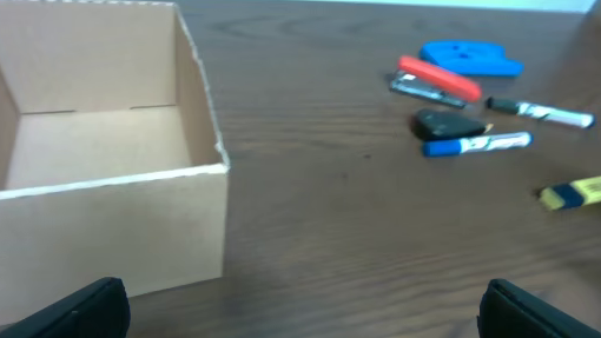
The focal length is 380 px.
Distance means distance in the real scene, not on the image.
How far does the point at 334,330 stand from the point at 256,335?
0.158ft

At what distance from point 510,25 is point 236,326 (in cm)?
76.2

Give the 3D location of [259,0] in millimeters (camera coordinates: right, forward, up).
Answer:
(-64, 590, 262)

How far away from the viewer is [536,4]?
82.3 cm

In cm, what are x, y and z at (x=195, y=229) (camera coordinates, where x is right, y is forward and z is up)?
(-5.6, 20.2, -3.2)

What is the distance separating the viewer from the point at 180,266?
0.735 ft

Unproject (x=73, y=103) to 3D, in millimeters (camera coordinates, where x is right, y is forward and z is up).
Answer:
(-195, 326, 57)

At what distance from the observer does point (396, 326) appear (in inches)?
9.75

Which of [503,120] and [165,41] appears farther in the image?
[503,120]

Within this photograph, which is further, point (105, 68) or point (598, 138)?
point (598, 138)

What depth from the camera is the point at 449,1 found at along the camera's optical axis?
0.74 meters

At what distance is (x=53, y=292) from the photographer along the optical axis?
20.1 cm

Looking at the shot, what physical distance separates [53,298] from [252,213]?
0.442ft

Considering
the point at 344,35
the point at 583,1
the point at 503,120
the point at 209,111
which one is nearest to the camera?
the point at 209,111

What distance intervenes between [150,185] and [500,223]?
29.3 centimetres

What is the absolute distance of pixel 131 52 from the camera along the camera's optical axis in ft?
1.02

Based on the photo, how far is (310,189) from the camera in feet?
1.05

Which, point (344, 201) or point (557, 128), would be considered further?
point (557, 128)

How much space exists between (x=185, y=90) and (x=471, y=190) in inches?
10.61

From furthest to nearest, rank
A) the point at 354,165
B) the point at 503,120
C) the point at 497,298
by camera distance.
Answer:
1. the point at 503,120
2. the point at 354,165
3. the point at 497,298

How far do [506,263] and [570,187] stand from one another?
4.91 inches

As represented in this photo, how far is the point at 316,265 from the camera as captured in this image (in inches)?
10.60

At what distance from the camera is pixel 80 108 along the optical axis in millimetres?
332
